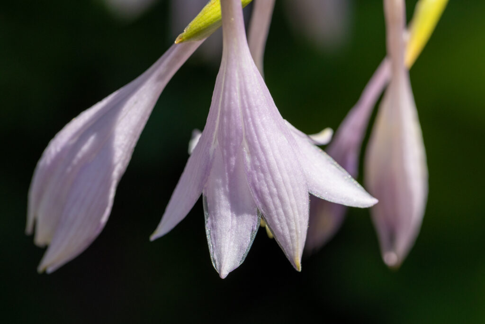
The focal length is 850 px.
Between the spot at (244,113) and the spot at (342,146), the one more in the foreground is the spot at (244,113).
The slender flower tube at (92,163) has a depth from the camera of 13.6 centimetres.
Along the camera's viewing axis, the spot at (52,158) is 13.8 centimetres out.
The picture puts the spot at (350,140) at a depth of 17.4 centimetres.
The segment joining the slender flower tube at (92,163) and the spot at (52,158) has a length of 0.7 centimetres.
